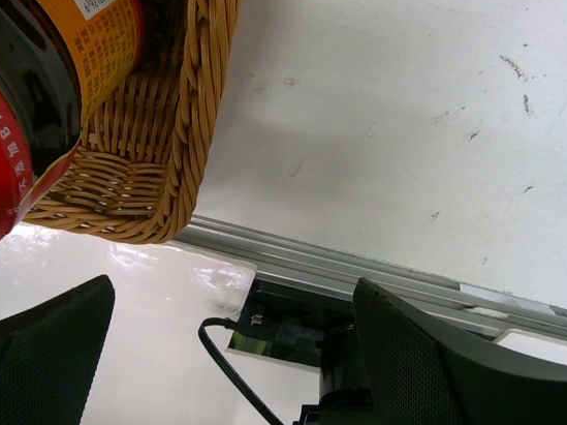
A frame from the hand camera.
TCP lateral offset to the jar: Left 4cm.
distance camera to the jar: 8cm.
